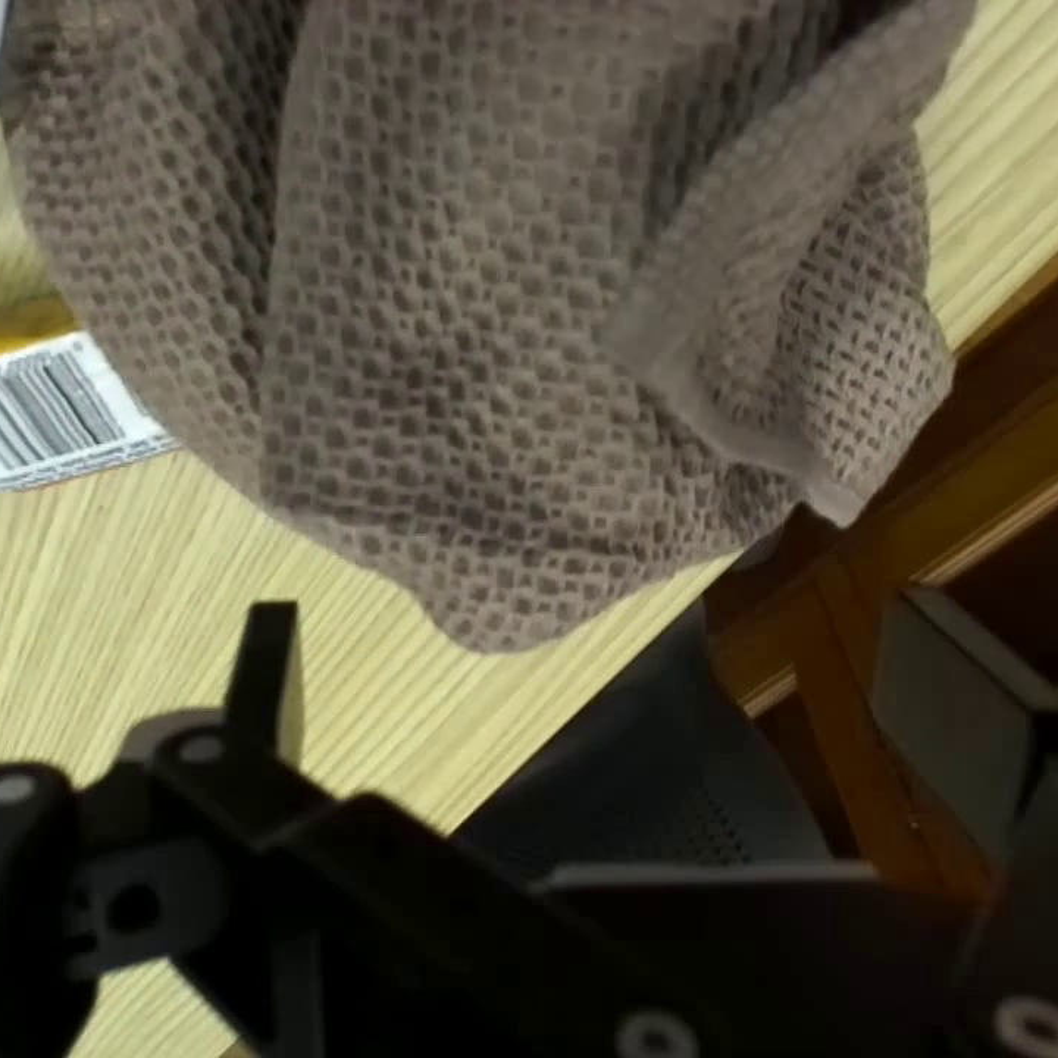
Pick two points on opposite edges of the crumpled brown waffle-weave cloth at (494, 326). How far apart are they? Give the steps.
Physical span ≈ 15.5 cm
Edges: (85, 326), (941, 326)
Span in the image = 941 − 85 = 856 px
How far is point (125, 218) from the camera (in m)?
0.188
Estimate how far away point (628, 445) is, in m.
0.171
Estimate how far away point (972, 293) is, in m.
0.253
